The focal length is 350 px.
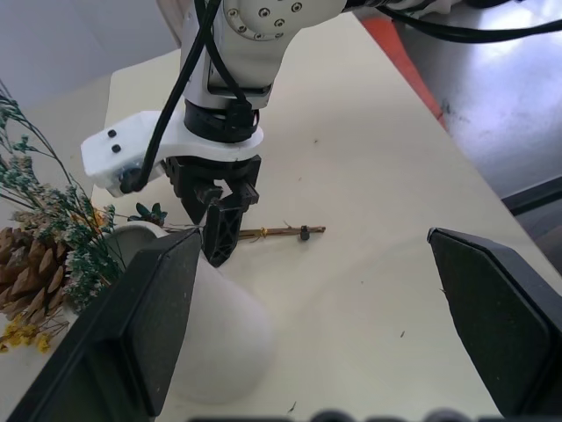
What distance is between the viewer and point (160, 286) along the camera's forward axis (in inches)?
2.77

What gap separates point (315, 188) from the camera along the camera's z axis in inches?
12.88

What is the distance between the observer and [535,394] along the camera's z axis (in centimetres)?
6.0

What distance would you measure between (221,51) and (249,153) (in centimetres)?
7.0

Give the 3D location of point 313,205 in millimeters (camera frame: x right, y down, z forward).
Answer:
(29, -7, 316)

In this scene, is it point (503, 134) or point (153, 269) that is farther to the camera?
point (503, 134)

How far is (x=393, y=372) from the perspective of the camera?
8.80 inches

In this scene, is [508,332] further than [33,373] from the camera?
No

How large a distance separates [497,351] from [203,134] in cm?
20.7

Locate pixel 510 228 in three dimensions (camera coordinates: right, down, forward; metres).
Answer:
(0.176, 0.011, 0.263)

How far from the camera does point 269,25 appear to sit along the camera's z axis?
0.188 meters

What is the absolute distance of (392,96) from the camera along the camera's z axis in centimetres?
37.7

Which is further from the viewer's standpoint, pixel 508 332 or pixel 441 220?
pixel 441 220

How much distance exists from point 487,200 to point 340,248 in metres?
0.127

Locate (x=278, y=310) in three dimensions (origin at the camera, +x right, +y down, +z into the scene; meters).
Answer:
(-0.002, 0.075, 0.268)

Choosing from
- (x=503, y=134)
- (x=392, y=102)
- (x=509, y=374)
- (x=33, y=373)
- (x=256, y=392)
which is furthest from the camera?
(x=503, y=134)

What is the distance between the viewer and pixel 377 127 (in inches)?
13.98

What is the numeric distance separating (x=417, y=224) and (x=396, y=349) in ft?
0.334

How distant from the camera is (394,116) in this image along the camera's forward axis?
1.177 feet

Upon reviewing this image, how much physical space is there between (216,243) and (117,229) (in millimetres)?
100

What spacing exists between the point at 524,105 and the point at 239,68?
1.526 metres

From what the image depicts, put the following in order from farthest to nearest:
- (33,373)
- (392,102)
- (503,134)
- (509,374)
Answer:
1. (503,134)
2. (392,102)
3. (33,373)
4. (509,374)

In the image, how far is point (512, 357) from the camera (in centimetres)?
6.5
